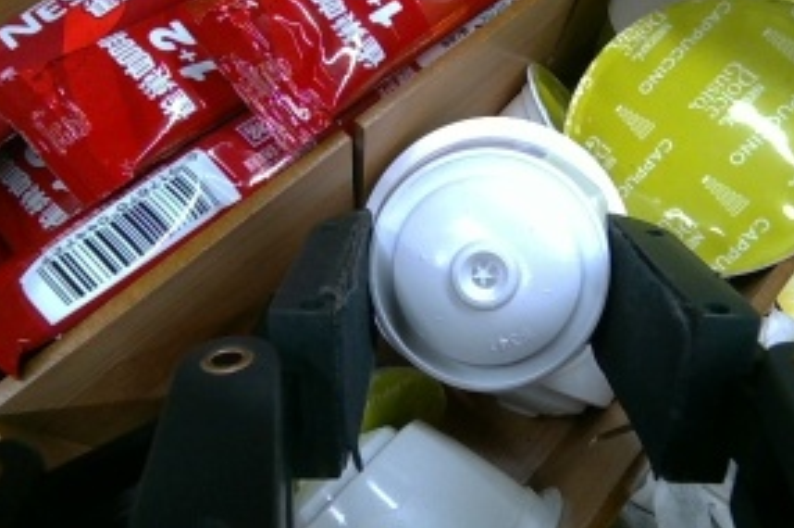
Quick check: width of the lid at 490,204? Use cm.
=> About 3.6 centimeters.
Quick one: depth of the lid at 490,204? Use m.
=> It's about 0.089 meters away.
